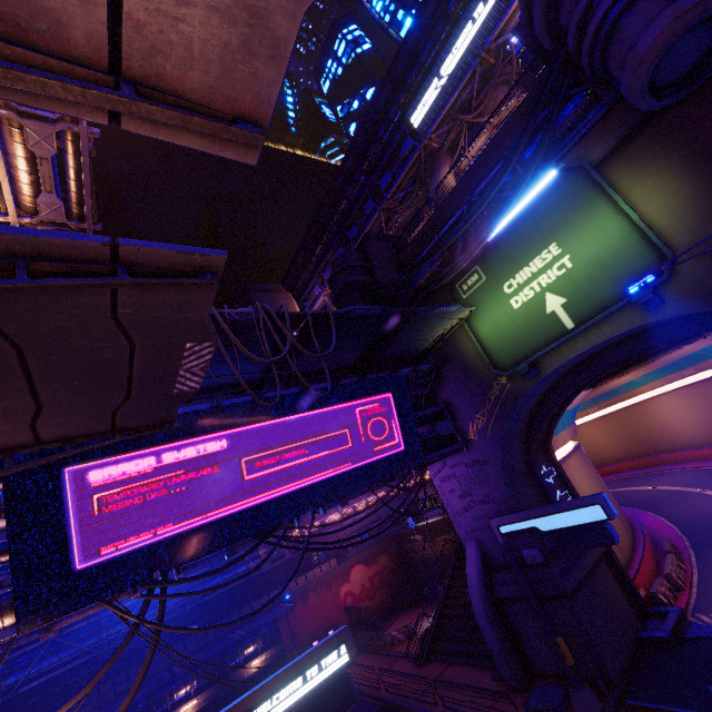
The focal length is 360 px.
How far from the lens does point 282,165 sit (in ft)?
245

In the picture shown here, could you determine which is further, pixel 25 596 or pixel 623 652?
pixel 623 652

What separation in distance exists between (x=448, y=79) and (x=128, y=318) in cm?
4100

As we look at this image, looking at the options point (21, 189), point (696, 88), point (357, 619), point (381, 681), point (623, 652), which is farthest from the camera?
point (357, 619)

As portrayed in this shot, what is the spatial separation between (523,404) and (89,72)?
60.2ft

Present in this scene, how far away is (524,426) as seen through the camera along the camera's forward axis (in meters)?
18.8

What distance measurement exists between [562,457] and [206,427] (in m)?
22.5

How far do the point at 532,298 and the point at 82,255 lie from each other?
1584cm

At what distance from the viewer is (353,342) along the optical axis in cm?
1384

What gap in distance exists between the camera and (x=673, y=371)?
120ft

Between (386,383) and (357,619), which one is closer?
(386,383)

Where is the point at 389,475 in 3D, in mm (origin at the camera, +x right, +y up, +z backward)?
(1471, -5186, -15438)

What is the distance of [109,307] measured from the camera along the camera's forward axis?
324 cm

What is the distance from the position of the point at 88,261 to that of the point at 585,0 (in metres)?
15.9

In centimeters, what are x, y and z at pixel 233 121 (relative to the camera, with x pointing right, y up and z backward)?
(-77, 147, -223)

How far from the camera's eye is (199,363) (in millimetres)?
4582

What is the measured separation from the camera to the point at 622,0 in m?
10.1

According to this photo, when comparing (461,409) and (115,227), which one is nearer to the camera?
(461,409)

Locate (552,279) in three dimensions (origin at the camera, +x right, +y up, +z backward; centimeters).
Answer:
(798, 310, -1448)

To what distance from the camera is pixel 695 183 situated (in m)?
11.4

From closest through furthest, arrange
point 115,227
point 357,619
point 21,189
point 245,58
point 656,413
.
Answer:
point 245,58 → point 21,189 → point 357,619 → point 656,413 → point 115,227

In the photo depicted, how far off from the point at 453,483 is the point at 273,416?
1242 cm

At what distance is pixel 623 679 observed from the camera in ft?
47.6
